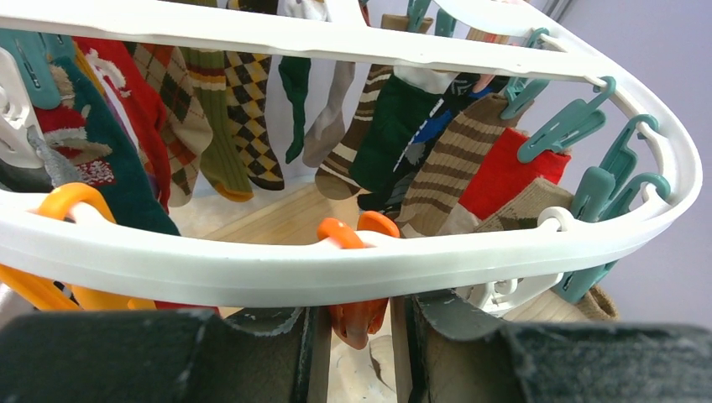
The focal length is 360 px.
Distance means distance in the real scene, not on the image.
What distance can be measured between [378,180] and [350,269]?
0.903 ft

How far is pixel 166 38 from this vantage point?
15.4 centimetres

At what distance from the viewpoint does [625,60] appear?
0.563 meters

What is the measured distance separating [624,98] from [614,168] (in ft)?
0.129

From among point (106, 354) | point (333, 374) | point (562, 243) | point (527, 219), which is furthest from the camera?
point (333, 374)

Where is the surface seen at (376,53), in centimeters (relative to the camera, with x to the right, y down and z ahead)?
(0.7, -7.1, 17.4)

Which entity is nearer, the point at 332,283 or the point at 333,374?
the point at 332,283

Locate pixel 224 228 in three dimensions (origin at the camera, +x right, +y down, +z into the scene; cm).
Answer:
(-21.3, 4.2, 56.0)

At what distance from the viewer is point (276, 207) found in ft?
1.992

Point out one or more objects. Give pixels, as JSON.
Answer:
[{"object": "orange clip", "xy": [356, 315]}]

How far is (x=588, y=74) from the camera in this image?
210 mm

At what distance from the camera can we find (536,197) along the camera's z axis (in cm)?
22.6

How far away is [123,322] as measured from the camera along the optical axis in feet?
0.111

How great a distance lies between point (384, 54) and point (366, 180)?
19.0cm

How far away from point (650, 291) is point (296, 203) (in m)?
0.605

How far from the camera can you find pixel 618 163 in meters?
0.201

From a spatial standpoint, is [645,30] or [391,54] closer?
[391,54]

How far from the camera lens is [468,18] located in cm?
24.3
